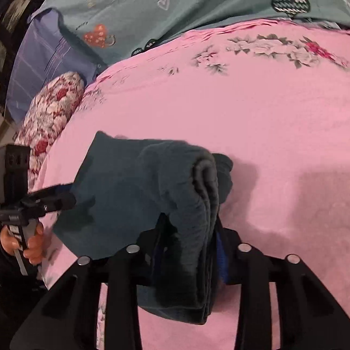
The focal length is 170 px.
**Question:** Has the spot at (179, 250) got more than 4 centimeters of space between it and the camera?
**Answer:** yes

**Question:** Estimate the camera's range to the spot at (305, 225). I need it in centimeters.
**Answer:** 9.0 centimeters

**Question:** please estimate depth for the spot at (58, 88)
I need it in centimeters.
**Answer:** 56.6 centimeters

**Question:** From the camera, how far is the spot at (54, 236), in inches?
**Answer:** 9.2 inches

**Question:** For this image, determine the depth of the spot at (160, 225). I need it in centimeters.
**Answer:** 9.6 centimeters

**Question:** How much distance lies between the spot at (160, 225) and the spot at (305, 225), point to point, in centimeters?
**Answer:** 10.5 centimeters

